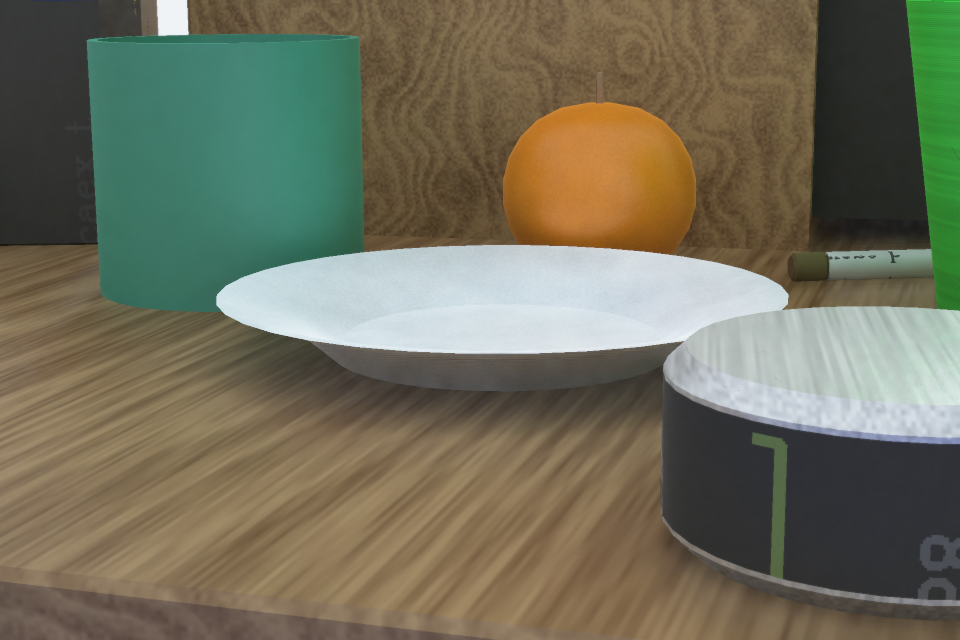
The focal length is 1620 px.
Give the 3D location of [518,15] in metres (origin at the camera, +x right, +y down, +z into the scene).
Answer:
(0.015, -0.115, 0.612)

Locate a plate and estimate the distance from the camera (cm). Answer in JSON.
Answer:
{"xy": [498, 312], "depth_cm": 47.4}

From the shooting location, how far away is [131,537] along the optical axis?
296 mm

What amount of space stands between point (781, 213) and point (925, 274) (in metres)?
0.07

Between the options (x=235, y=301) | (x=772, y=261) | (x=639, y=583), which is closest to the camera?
(x=639, y=583)

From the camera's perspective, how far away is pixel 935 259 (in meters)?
0.47

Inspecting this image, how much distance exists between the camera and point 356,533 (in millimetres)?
297

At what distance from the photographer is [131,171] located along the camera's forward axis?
0.50 meters

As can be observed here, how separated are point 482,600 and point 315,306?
0.20 meters

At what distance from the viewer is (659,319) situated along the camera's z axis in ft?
1.49

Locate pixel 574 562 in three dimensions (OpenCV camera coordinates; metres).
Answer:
(0.016, 0.042, 0.282)

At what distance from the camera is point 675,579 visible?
273 millimetres

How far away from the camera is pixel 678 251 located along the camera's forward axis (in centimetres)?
60.3

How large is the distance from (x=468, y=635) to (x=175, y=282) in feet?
0.87

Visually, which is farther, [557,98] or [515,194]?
[557,98]

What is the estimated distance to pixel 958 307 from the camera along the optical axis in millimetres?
458

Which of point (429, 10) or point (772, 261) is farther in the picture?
point (429, 10)

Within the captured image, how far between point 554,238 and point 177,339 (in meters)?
0.13
